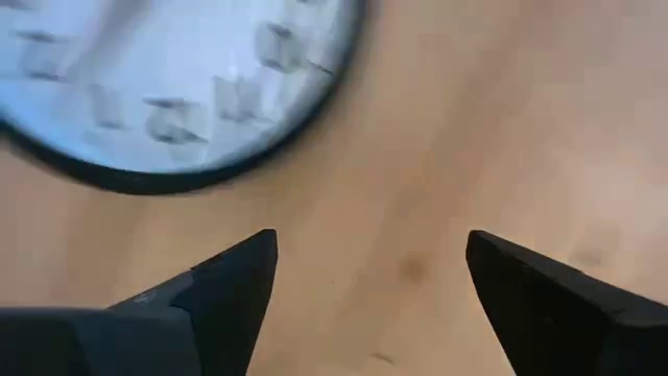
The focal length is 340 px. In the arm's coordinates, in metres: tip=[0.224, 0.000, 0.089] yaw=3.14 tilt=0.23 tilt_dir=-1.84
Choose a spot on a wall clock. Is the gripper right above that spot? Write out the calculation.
Wall clock: at (161, 90)
Going straight down, the gripper lands at: (346, 205)
Error right in the picture ≈ -0.097 m
Error up in the picture ≈ 0.063 m
Picture right, in the arm's axes = (cos(yaw), sin(yaw)) = (cos(3.14), sin(3.14)) = (-1.000, 0.002)
Picture up, in the arm's axes = (-sin(yaw), cos(yaw)) = (-0.002, -1.000)
Move = error right × picture right + error up × picture up = -0.097 × (-1.000, 0.002) + 0.063 × (-0.002, -1.000) = (0.097, -0.063) m
Target = tip + move = (0.224, 0.000) + (0.097, -0.063) = (0.321, -0.063) m
Distance to move = √(0.097² + (-0.063)²) = 0.116 m
Lined up (within 0.02 m)? 0.116 ≥ 0.02, so no
